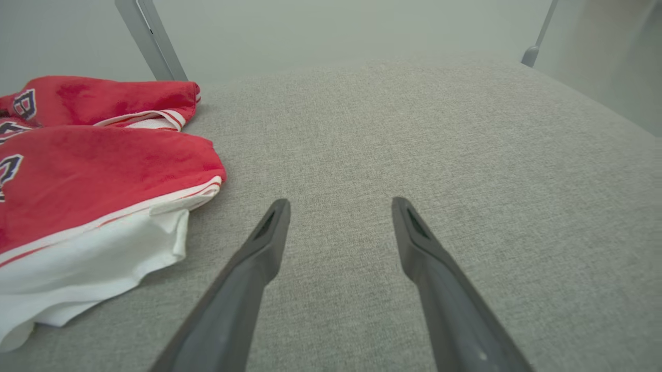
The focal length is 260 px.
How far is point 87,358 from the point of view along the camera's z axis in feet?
0.392

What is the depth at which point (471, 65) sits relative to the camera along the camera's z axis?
0.328m

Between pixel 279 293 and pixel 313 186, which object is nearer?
pixel 279 293

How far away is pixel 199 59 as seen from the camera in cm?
60.4

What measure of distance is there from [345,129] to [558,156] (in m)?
0.171

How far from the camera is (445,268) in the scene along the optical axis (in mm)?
74

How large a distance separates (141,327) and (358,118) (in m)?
0.219

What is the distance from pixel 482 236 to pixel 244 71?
0.657 m

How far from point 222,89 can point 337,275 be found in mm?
290

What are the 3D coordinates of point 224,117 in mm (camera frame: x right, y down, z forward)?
(-109, -70, 262)

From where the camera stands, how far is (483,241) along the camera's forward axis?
0.150m

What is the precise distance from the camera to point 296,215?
0.554 ft

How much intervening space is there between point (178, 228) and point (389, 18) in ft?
2.213

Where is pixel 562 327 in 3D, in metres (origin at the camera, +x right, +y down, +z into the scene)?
(0.114, 0.070, 0.119)

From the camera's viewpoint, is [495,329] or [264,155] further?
[264,155]

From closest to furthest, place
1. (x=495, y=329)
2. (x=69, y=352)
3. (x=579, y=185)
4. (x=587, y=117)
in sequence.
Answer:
(x=495, y=329) → (x=69, y=352) → (x=579, y=185) → (x=587, y=117)

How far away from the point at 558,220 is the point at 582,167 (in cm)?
6.7

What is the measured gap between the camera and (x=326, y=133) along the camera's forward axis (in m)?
0.228

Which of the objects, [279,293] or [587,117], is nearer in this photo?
[279,293]

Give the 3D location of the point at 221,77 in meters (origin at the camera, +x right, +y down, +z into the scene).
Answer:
(-0.275, -0.272, 0.638)

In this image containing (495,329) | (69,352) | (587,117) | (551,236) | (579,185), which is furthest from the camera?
(587,117)

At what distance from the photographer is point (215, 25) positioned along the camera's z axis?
0.562 m

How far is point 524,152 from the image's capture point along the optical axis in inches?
7.89
